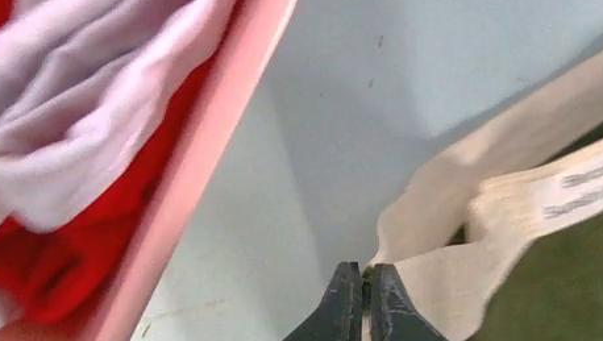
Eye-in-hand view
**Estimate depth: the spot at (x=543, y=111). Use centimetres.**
20.9 cm

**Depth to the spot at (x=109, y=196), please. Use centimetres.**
11.5 cm

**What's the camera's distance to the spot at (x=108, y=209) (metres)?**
0.116 m

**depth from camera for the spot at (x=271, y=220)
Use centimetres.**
20.1 cm

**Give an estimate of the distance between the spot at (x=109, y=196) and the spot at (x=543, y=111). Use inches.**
6.4 in

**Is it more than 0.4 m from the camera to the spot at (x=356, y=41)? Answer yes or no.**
No

